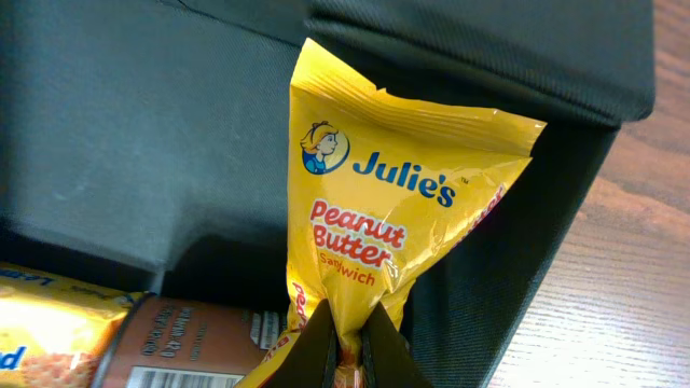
(1) Check whether pixel x=548, y=47 lies at a greater depth than pixel x=143, y=193. True or false?
Solution: false
(2) For this image, determine the depth of pixel x=401, y=147.
Solution: 8.1 cm
(3) What is the depth separation between pixel x=287, y=59 and pixel x=658, y=273, the farther of the two?
Solution: 6.9 cm
(4) So how far away from us is pixel x=623, y=235 in this picture?
Solution: 19.5 cm
(5) Find the distance between pixel x=548, y=47 and pixel x=401, y=147.
Solution: 3.6 cm
(6) From this vantage point, how far off is pixel x=630, y=268?
Solution: 20.3 cm
(7) how far between pixel x=143, y=193 and pixel x=623, y=235
Solution: 24.7 cm
